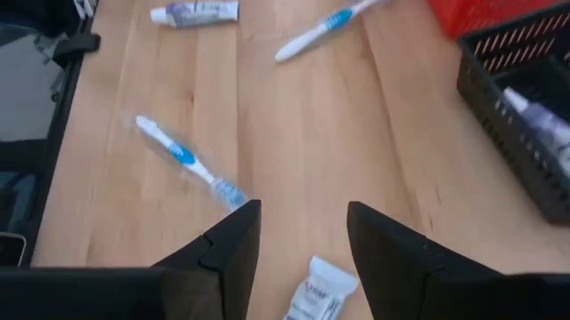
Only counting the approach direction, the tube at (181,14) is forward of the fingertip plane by 26.8 cm.
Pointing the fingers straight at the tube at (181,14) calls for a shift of 12.7 cm left and 9.8 cm up.
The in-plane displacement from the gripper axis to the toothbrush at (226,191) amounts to 5.8 cm left and 5.4 cm down.
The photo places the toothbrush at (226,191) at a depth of 24.5 cm.
